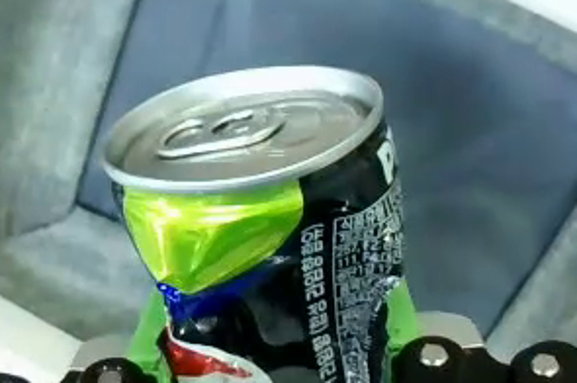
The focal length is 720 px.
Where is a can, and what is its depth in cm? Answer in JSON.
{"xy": [255, 176], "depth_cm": 11.6}
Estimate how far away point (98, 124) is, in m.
0.326
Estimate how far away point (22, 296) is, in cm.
32.6
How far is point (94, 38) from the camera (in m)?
0.303
